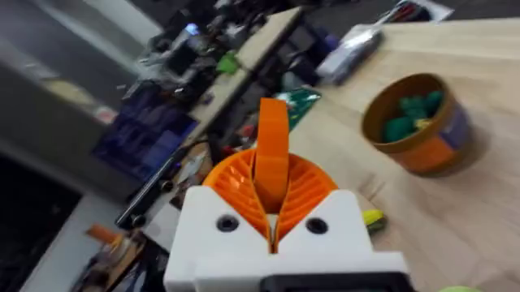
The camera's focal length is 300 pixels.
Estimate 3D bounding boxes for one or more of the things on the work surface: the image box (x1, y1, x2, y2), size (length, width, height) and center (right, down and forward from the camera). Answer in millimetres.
1. brown round container: [362, 74, 470, 174]; [127, 127, 101]; [245, -24, 450] mm

